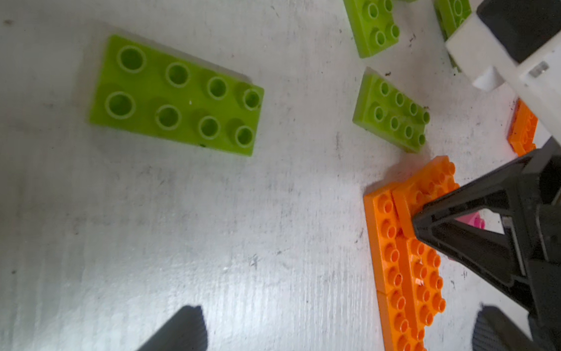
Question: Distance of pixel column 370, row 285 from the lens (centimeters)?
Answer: Approximately 22.4 centimeters.

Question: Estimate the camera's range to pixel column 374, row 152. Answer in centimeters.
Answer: Approximately 21.5 centimeters.

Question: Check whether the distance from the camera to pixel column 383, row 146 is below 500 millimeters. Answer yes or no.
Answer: Yes.

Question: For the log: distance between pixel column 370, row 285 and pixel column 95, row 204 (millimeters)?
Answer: Approximately 164 millimeters.

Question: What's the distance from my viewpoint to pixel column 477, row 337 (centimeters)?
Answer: Approximately 9.1 centimeters.

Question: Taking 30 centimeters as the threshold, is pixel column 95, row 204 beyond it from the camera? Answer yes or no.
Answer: No.

